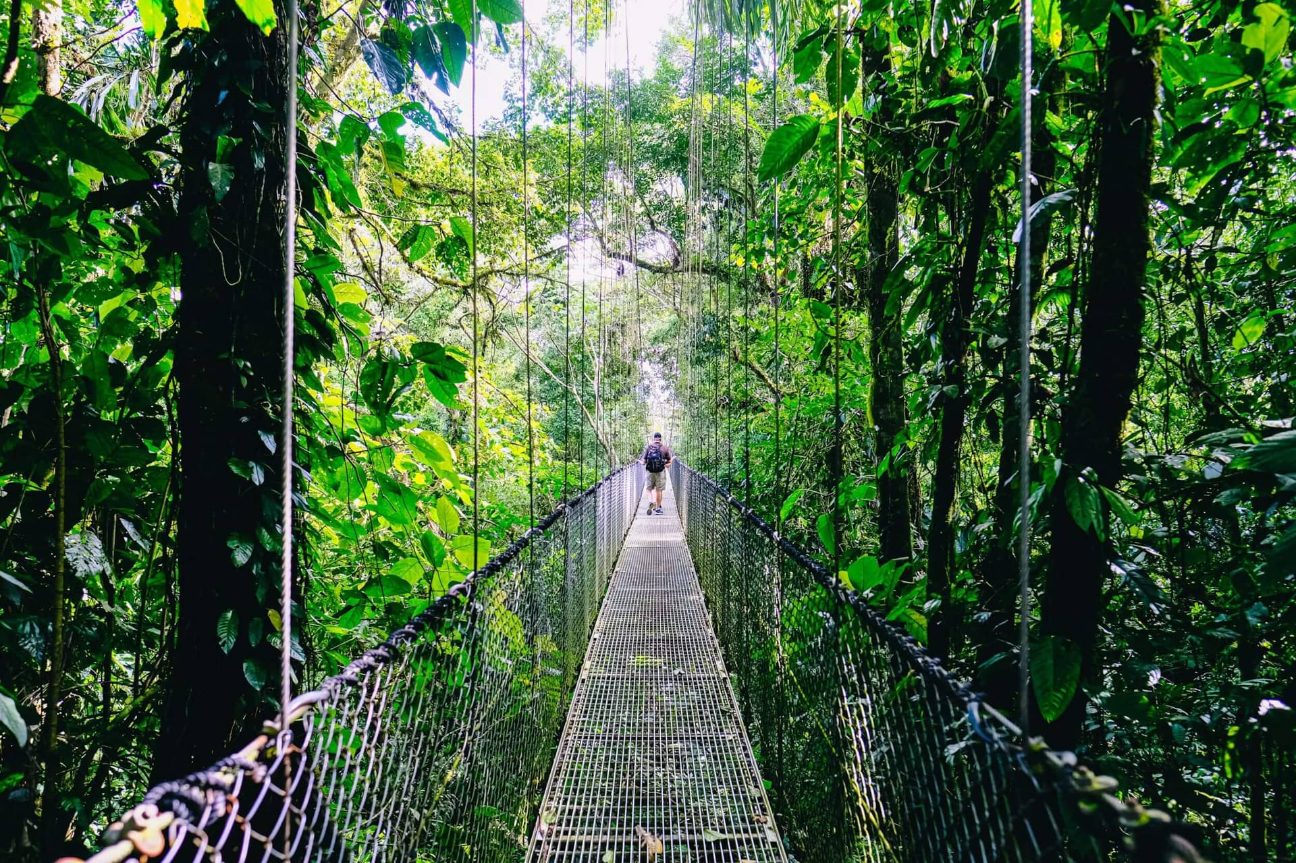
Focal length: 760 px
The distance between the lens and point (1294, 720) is 2.03 metres.
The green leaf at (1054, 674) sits 2.11 metres from the camera.
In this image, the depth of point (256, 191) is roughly 2.87 metres.
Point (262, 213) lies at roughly 2.87 metres from the camera.
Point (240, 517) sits 2.77 metres from the camera.
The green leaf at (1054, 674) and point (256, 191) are 3.12 metres apart.
